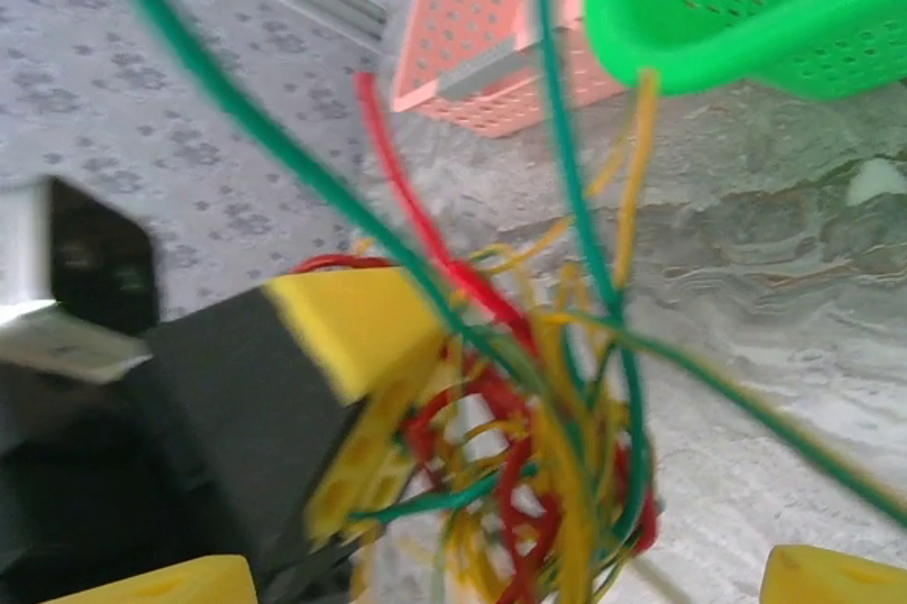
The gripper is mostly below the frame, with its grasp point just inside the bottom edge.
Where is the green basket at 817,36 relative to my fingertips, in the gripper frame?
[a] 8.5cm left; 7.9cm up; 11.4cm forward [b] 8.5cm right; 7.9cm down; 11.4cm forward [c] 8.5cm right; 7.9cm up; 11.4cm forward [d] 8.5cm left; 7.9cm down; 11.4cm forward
c
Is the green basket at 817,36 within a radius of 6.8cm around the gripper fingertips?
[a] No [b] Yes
a
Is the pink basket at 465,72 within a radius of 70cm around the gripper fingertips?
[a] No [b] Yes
b
